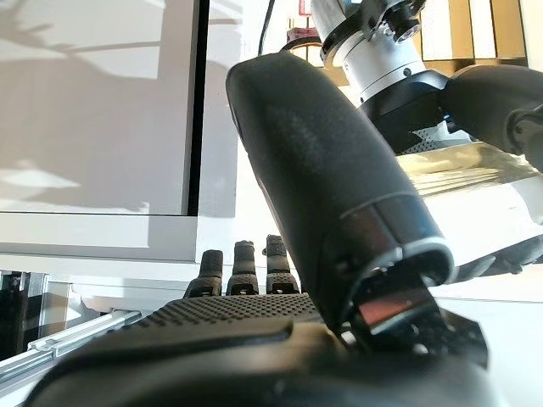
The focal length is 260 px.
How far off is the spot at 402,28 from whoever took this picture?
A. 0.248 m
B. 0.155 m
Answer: B
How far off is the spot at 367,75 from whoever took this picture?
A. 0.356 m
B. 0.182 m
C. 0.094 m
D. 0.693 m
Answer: B
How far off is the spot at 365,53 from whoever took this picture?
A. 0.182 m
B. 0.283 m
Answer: A
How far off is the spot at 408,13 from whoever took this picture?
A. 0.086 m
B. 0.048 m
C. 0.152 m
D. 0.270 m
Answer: C
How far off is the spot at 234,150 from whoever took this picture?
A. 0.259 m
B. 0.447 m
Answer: A
